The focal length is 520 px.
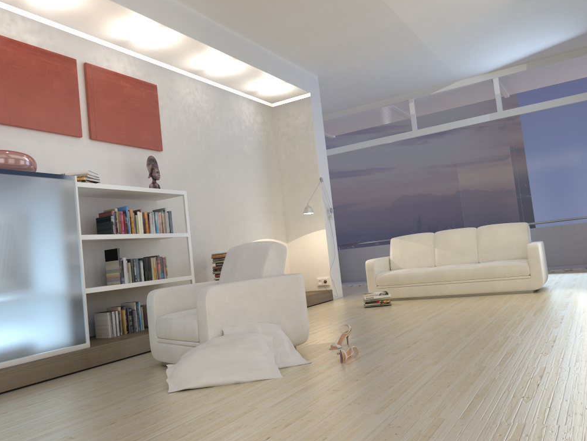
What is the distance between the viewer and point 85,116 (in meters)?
5.28

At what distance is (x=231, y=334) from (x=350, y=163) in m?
11.9

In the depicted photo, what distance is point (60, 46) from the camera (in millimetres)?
5122

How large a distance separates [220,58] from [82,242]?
2849 millimetres

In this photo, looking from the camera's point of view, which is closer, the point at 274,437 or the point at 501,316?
the point at 274,437

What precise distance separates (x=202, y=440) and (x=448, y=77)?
854cm

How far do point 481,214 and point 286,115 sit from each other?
12.9ft

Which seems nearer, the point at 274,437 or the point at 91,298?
the point at 274,437

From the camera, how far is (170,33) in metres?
5.62

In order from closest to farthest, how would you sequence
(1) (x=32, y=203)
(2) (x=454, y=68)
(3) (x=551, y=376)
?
(3) (x=551, y=376)
(1) (x=32, y=203)
(2) (x=454, y=68)

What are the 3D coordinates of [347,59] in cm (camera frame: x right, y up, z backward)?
(81, 243, -789)

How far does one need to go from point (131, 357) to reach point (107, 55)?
127 inches

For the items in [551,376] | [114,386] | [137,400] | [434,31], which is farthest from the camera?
[434,31]

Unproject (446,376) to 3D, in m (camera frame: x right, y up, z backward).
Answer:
(0.80, -0.81, -2.73)

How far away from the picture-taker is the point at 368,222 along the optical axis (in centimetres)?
1481

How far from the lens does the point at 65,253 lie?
13.5 ft

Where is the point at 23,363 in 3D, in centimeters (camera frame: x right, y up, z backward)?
(-191, -101, -369)

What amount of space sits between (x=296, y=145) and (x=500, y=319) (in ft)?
15.5

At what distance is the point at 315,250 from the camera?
8.12 m

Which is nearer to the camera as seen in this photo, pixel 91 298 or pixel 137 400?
pixel 137 400

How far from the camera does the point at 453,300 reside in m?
6.16

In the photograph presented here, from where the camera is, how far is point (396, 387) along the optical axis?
262cm

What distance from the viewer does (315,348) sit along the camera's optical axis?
397 cm
